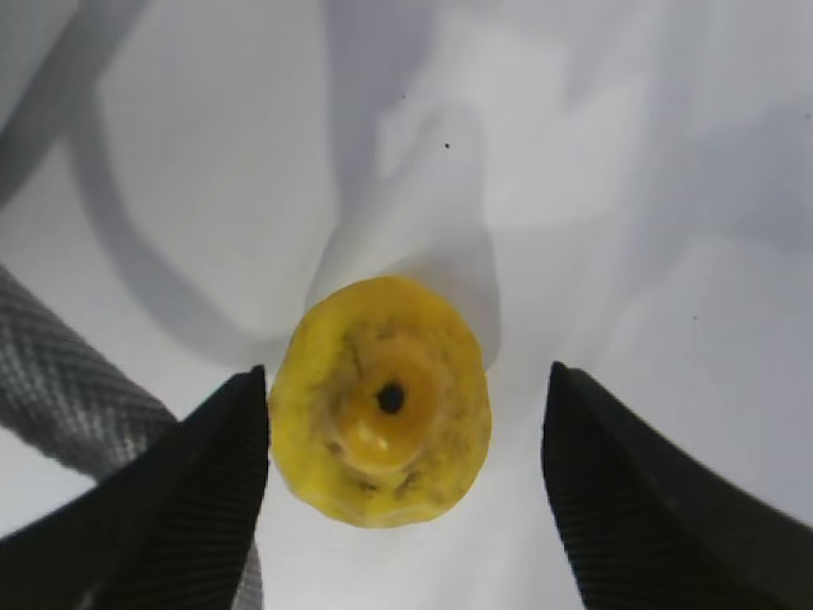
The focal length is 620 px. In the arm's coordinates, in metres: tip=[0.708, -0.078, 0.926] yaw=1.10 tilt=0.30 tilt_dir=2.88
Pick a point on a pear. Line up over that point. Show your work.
Pear: at (381, 400)
Where the gripper would land: (408, 372)
Error right in the picture ≈ -0.007 m
Error up in the picture ≈ -0.005 m
Picture right, in the arm's axes = (cos(yaw), sin(yaw)) = (cos(1.10), sin(1.10)) = (0.454, 0.891)
Picture up, in the arm's axes = (-sin(yaw), cos(yaw)) = (-0.891, 0.454)
Move = error right × picture right + error up × picture up = -0.007 × (0.454, 0.891) + (-0.005) × (-0.891, 0.454) = (0.001, -0.009) m
Target = tip + move = (0.708, -0.078) + (0.001, -0.009) = (0.709, -0.087) m
Distance to move = √(0.001² + (-0.009)²) = 0.009 m
Lined up before moving (within 0.02 m)? 0.009 < 0.02, so yes
